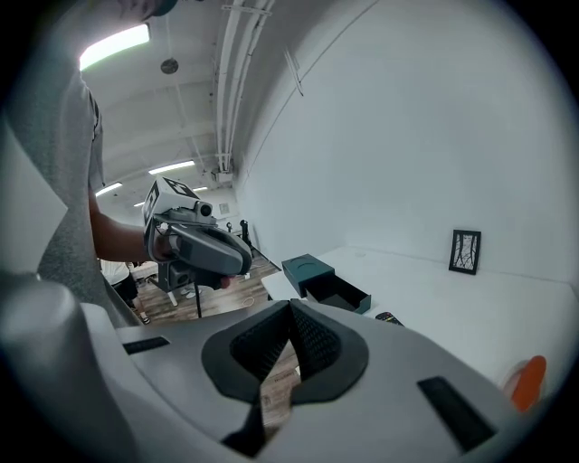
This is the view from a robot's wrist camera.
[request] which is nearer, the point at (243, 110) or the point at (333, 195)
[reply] the point at (333, 195)
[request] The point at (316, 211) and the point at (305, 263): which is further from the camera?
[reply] the point at (316, 211)
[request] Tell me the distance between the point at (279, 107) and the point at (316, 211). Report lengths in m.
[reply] around 1.29 m
